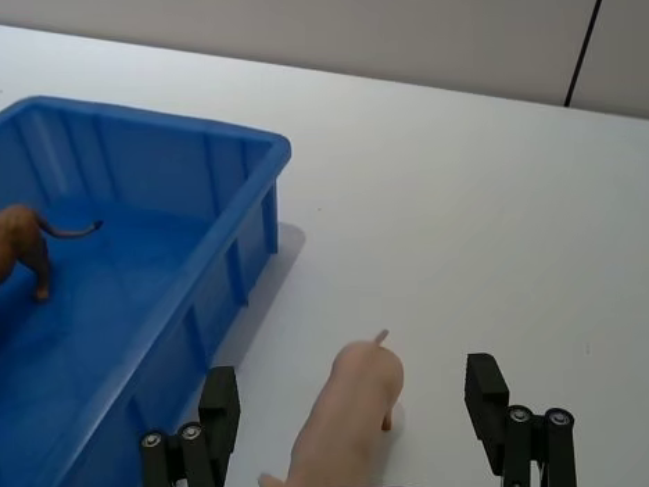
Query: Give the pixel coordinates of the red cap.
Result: I can't answer that: there isn't a red cap in the photo.
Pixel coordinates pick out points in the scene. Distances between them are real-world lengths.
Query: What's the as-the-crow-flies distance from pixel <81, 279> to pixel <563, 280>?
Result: 29.3 cm
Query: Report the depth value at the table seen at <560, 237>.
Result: 36.2 cm
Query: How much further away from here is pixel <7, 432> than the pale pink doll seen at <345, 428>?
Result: 5.3 cm
